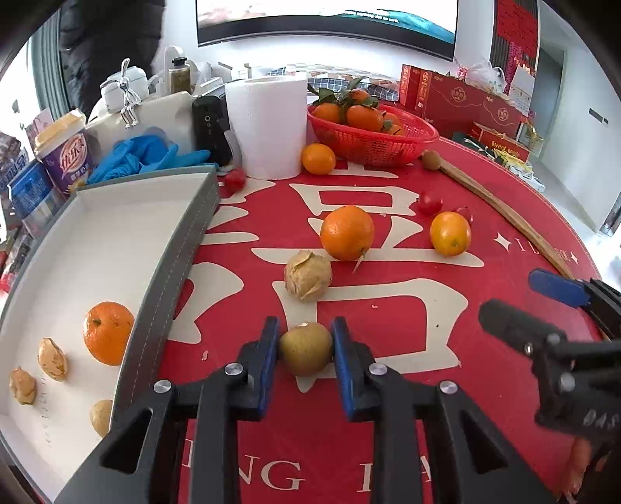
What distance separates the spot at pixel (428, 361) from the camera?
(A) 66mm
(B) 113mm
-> B
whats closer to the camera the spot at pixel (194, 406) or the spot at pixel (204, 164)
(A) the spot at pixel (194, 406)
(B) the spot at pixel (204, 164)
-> A
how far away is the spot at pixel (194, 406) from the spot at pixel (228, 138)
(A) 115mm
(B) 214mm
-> B
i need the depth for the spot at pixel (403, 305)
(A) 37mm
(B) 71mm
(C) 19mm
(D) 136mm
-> D
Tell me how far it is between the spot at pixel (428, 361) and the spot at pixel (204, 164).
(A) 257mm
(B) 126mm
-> A
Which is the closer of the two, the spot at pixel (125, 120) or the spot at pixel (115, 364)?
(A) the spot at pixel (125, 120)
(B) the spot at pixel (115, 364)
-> B
